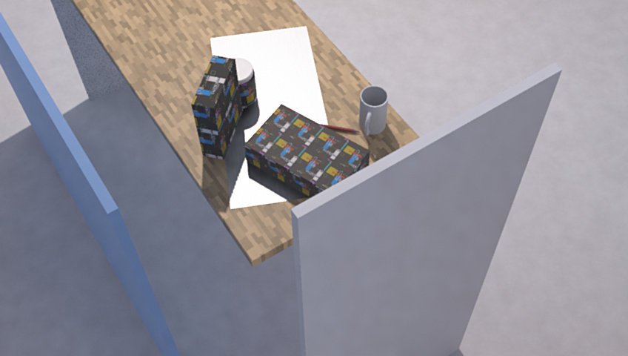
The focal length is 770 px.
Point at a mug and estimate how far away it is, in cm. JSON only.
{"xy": [373, 115], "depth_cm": 186.1}
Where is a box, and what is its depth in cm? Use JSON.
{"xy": [218, 107], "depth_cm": 175.0}
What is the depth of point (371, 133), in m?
1.921
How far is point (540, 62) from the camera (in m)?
3.054
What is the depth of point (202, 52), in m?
2.089
